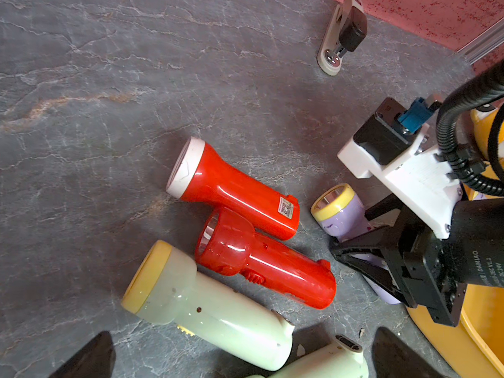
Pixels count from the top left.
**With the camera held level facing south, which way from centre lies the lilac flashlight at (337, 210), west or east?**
West.

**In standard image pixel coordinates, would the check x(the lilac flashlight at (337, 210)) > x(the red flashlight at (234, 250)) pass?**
Yes.

